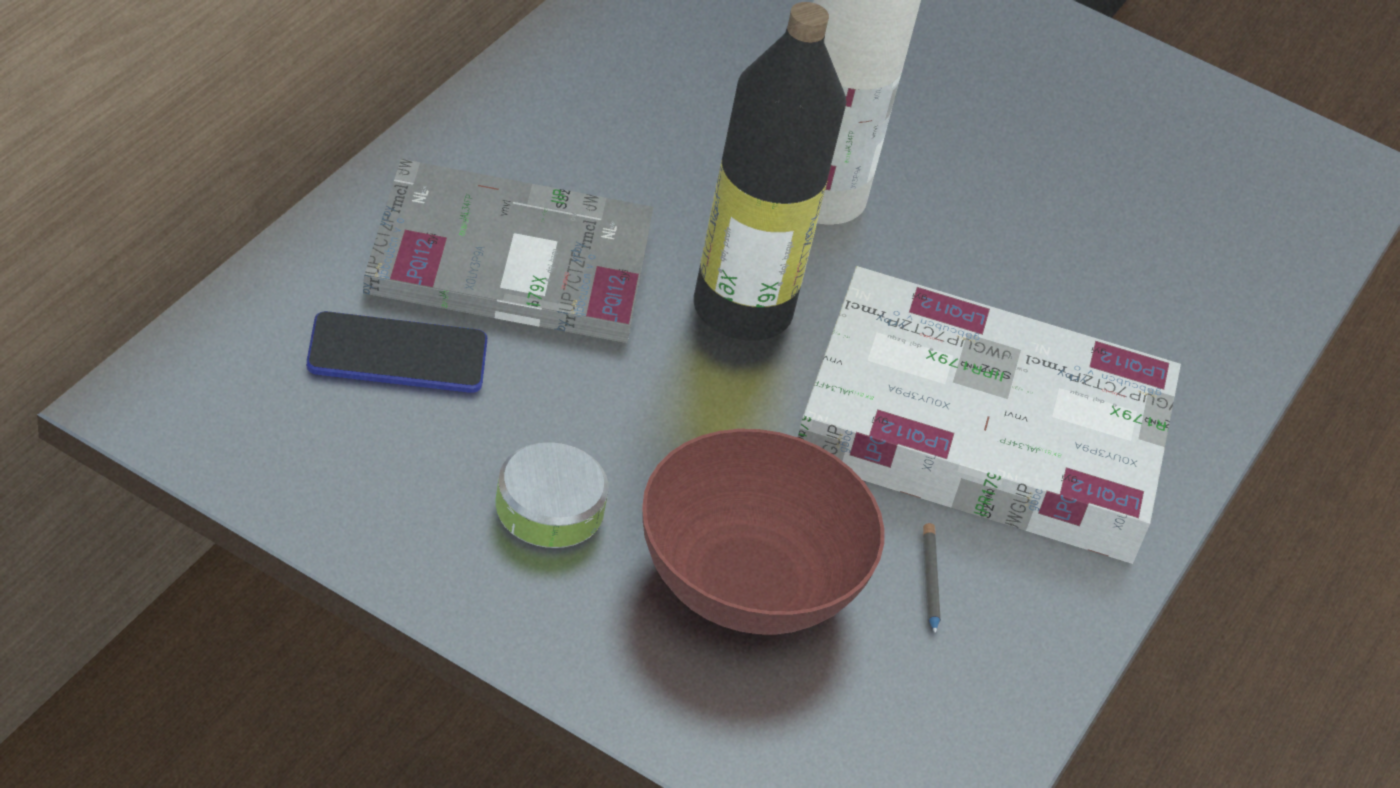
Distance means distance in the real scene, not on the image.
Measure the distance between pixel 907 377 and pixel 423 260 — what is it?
41.6 cm

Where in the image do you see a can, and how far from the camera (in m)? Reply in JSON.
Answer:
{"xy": [551, 495], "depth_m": 1.824}

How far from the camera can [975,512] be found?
1922mm

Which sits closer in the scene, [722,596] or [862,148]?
[722,596]

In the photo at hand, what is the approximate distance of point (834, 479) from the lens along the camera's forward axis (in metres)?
1.852

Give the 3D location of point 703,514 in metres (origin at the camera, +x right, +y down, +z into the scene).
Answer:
(0.003, 0.094, 1.860)

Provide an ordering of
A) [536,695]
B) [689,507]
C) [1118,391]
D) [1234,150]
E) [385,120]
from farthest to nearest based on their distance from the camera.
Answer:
[385,120], [1234,150], [1118,391], [689,507], [536,695]

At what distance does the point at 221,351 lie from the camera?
1925mm

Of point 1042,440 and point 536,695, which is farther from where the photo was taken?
point 1042,440

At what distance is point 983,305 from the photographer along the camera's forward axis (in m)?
2.026

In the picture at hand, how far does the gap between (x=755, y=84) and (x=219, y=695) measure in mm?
969

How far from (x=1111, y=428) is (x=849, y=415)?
219 mm

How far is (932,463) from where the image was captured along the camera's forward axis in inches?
74.73

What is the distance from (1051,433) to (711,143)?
0.466 meters

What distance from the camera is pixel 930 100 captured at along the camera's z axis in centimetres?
229.7

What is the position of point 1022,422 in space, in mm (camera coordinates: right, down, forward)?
(261, 23, 1934)

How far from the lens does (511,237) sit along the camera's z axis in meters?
2.041

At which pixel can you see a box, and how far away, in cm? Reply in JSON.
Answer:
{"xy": [994, 413], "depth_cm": 193.7}

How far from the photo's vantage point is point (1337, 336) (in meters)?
3.116
